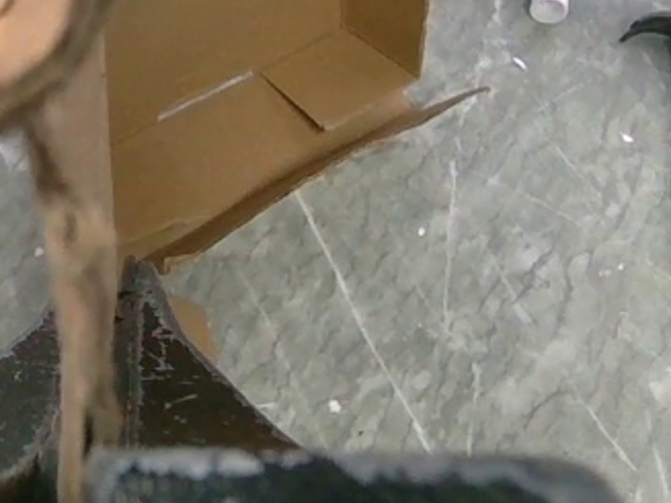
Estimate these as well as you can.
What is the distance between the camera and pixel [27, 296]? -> That's 373 mm.
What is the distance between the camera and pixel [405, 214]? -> That's 441 mm.
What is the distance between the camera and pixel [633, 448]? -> That's 415 mm.
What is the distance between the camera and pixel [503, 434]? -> That's 402 mm.
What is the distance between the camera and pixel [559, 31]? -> That's 526 mm.
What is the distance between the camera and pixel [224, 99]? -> That's 436 mm.
